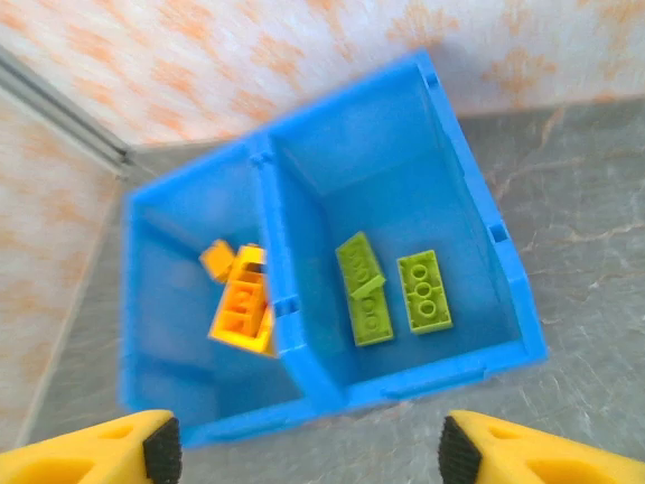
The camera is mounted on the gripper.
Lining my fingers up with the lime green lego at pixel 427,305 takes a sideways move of 97 mm to the right.
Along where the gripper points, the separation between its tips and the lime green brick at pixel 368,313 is 254 mm.
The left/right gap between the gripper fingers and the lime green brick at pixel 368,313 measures 52 mm to the right.
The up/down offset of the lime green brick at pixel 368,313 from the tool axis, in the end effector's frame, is 131 mm down.
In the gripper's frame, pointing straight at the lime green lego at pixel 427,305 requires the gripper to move down.
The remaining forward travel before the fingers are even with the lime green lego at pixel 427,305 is 238 mm.
